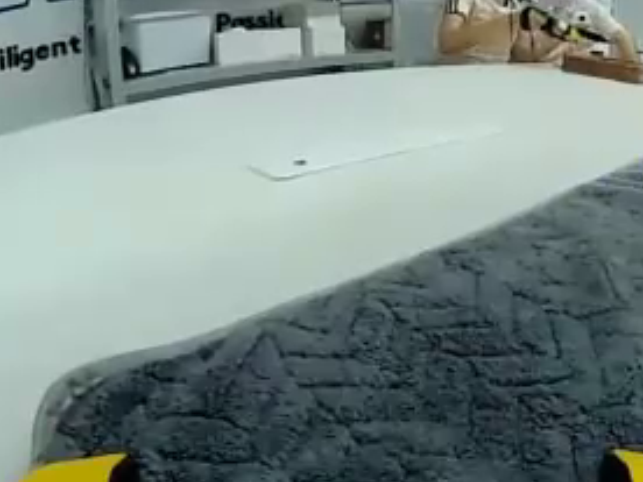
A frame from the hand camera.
Query: Does the camera see the grey towel located at 541,387 from a shorter distance than the white bench located at 75,247?
Result: Yes.
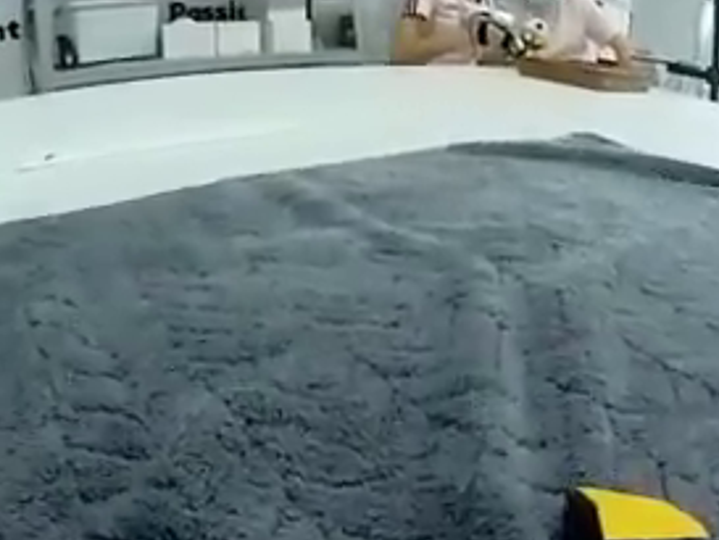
Query: Does the camera see the grey towel located at 259,364 from a shorter distance than the spot at pixel 572,217?
Result: Yes.
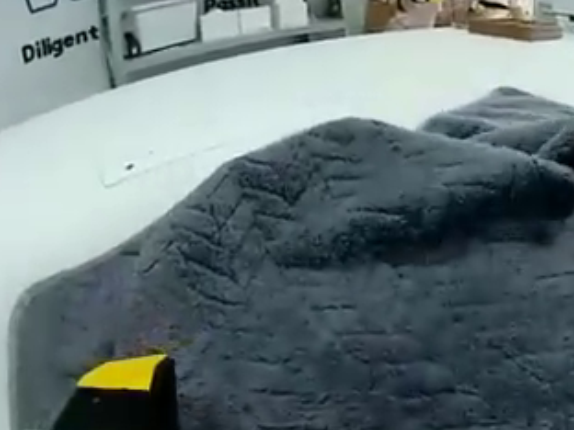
Query: Does the camera see the spot at pixel 394,48 from a shorter distance than the spot at pixel 444,61?
Result: No.
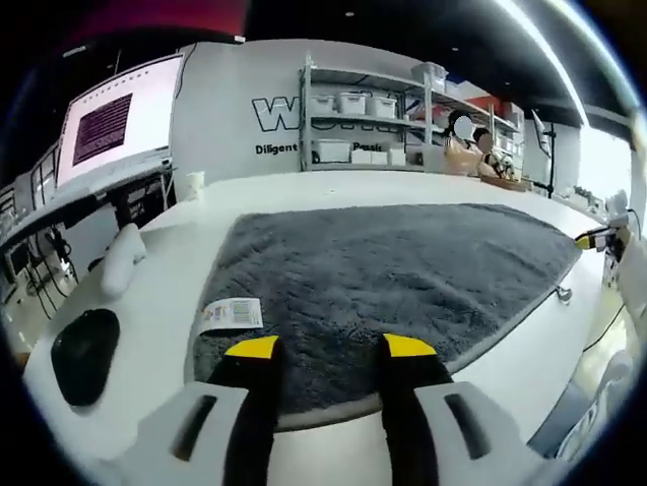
Query: Does the camera see the white barcode label located at 229,313 from a shorter distance than the fluffy dark grey towel located at 384,267?
Result: Yes.
